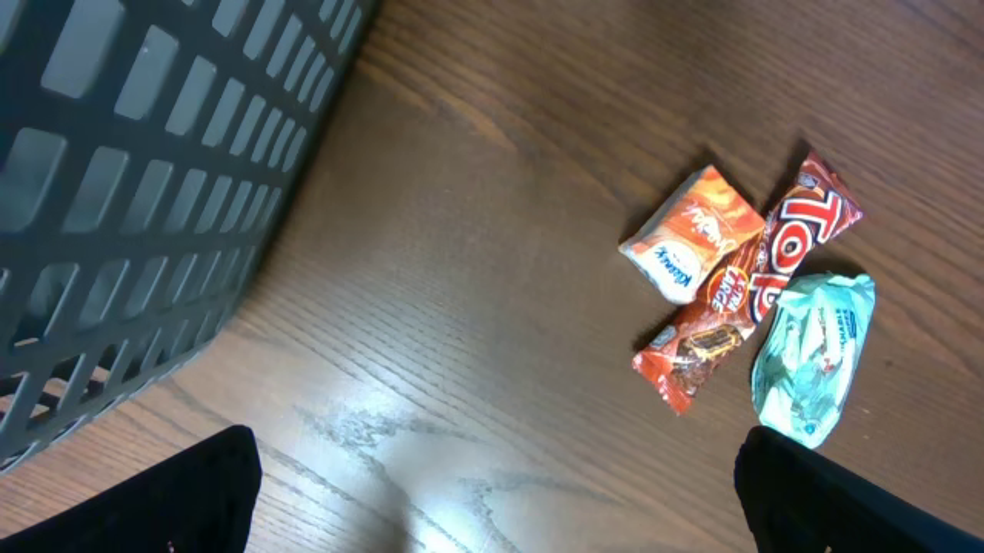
nearer the camera? the orange snack packet located at (704, 221) or the grey basket
1. the orange snack packet
2. the grey basket
2. the grey basket
What does the orange snack packet located at (704, 221) measure lengthwise?
1. 311 mm
2. 72 mm
3. 150 mm
2. 72 mm
